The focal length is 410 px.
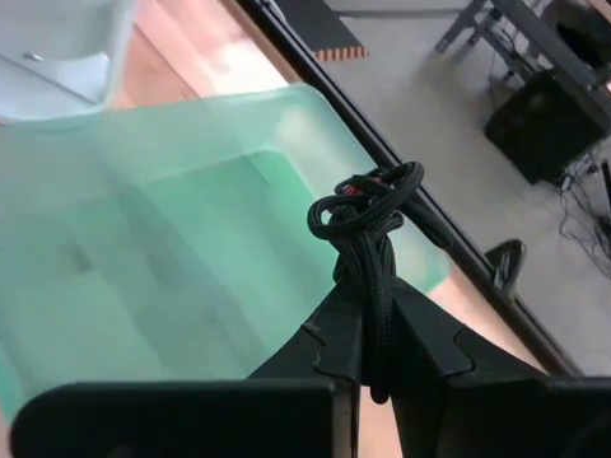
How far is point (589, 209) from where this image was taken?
242.9cm

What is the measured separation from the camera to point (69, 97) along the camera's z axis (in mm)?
295

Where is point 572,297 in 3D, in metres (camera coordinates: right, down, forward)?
(1.288, 0.330, 1.889)

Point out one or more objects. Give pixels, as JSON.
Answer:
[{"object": "black-and-red coiled cable", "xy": [363, 210]}]

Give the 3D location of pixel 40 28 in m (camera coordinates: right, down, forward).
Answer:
(-0.153, -0.116, 0.250)

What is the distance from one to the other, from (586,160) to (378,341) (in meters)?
2.984

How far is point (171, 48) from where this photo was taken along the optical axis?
1.244 feet

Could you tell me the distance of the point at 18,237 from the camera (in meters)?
0.244

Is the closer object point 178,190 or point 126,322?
point 126,322

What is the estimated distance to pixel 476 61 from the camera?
9.115 ft

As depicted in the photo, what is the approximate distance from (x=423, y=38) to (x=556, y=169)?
3.876ft

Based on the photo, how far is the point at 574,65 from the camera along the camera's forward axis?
6.549 ft

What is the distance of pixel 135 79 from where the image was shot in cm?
34.3

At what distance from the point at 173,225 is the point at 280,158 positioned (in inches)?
4.70

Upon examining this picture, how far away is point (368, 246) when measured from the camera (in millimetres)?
95

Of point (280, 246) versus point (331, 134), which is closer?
point (280, 246)

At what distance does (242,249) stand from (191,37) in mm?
228

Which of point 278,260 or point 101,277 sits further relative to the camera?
point 278,260
